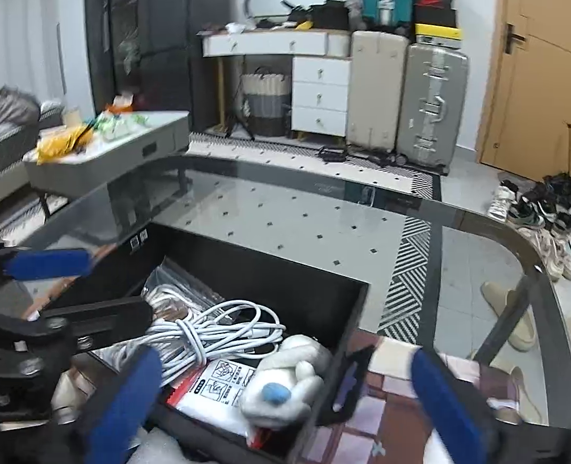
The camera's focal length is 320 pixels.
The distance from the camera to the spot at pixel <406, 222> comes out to 45.0 centimeters.
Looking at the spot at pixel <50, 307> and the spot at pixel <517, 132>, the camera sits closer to the spot at pixel <50, 307>.
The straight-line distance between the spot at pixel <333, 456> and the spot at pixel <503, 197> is 152.8 centimeters.
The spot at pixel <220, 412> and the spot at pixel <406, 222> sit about 38.0 centimeters from each other.
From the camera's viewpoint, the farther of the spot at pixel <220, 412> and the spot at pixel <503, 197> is the spot at pixel <503, 197>.
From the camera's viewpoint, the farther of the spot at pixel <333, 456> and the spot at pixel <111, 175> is the spot at pixel <111, 175>.
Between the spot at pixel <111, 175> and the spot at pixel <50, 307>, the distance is 97.6 centimeters.
